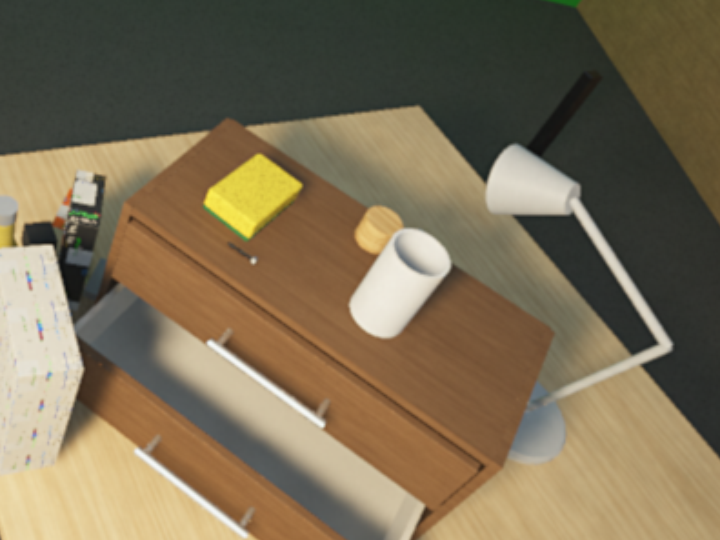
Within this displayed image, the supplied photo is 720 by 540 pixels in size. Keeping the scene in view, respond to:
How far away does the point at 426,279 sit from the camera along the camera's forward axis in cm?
83.2

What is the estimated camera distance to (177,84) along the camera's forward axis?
2.726 metres

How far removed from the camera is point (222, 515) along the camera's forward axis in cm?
87.6

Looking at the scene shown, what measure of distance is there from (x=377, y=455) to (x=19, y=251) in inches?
17.75

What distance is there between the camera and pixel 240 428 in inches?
39.99

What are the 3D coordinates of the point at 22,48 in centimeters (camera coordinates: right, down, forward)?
(-113.5, -75.2, 252.0)

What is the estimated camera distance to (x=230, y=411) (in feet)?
3.358

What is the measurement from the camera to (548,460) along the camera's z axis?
120.2cm

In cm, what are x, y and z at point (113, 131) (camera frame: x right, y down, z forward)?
(-78.5, -44.2, 244.7)

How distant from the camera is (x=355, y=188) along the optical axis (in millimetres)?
1437

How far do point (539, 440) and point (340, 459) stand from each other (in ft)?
1.042

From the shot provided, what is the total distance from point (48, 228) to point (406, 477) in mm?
572

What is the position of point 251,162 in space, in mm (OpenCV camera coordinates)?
(-130, -130, 952)

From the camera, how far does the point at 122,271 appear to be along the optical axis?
92.2 centimetres

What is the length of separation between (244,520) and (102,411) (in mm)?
212

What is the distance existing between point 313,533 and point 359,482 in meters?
0.174

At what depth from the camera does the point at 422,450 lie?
34.48 inches
